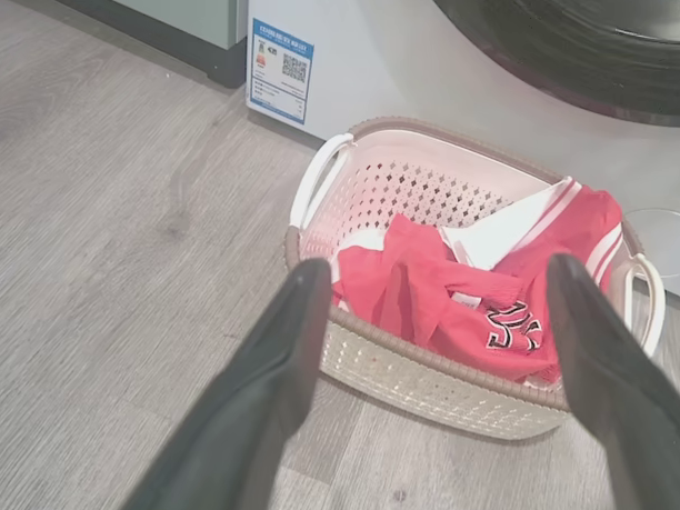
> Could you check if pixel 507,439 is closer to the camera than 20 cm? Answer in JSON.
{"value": false}
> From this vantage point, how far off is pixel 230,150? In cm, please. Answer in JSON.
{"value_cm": 69.3}
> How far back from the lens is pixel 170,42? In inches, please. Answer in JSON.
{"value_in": 28.6}
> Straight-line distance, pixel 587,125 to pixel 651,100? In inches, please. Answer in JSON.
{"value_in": 3.7}
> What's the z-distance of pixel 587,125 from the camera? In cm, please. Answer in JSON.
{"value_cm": 49.9}
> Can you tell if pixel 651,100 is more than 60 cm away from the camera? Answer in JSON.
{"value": false}
